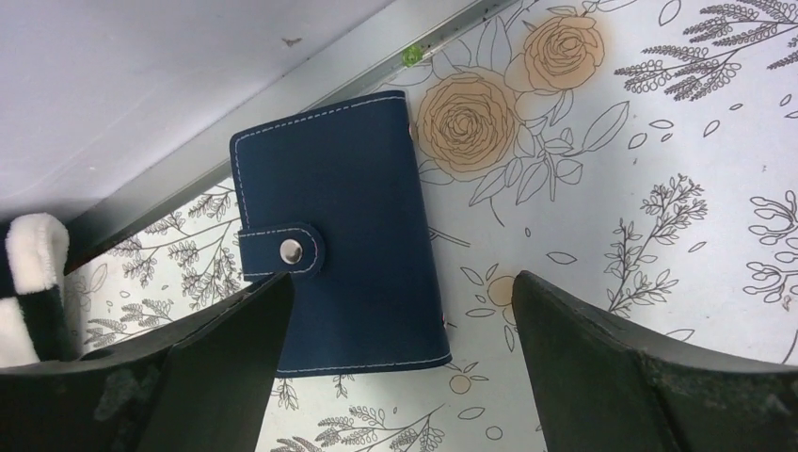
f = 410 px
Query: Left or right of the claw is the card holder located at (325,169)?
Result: My answer: left.
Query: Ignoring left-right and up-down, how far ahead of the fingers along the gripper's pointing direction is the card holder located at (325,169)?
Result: Approximately 1.4 inches.
